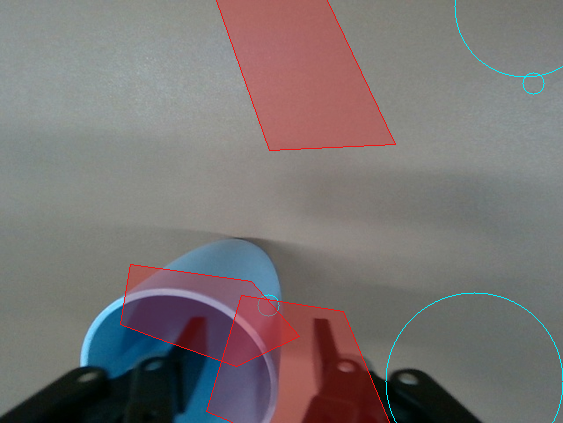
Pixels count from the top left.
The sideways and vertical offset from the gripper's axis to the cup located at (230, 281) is 1.1 centimeters to the left and 3.5 centimeters up.
